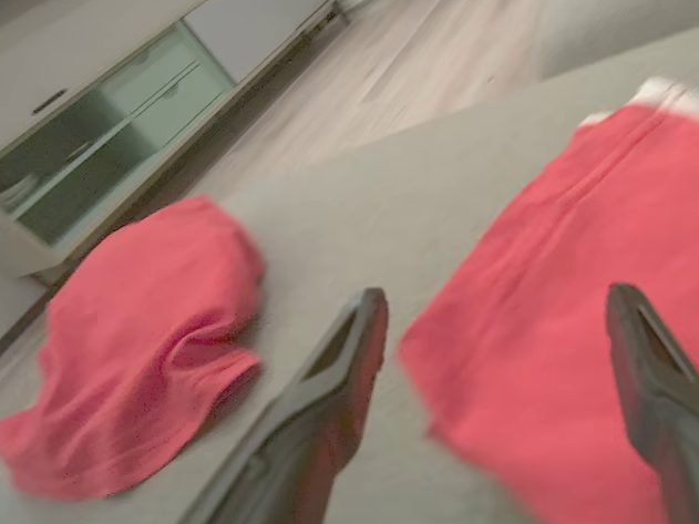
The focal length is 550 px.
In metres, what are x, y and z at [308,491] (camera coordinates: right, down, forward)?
(-0.005, 0.030, 0.075)

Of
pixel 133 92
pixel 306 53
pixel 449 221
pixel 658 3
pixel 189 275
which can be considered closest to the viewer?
pixel 449 221

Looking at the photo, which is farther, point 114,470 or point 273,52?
point 273,52

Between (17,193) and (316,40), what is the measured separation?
1.801 meters

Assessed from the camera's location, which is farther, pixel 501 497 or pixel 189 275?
pixel 189 275

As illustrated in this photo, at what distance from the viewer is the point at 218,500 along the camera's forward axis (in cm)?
7.1

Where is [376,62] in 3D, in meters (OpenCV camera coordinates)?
(0.105, -0.783, 2.182)

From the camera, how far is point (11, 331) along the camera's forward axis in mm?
2203

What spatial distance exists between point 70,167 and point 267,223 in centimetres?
192.1

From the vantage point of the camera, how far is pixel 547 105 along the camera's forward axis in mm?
319

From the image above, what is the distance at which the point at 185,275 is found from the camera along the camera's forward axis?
34.6 cm

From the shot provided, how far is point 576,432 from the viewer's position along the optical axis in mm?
114

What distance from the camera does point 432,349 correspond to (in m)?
0.147

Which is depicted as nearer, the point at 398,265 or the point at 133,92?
the point at 398,265

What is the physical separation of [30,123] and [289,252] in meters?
2.031

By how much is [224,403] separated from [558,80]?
28.0cm

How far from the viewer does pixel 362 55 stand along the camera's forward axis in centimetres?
239.1

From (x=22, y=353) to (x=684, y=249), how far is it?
226.5 centimetres

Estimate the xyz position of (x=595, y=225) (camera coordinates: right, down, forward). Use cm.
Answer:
(7.0, -1.1, 14.7)

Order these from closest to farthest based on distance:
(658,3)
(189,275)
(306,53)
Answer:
(189,275)
(658,3)
(306,53)

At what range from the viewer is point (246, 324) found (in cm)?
33.3

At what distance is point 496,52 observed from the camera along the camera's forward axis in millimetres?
1526

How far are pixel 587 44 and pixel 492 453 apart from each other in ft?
1.650
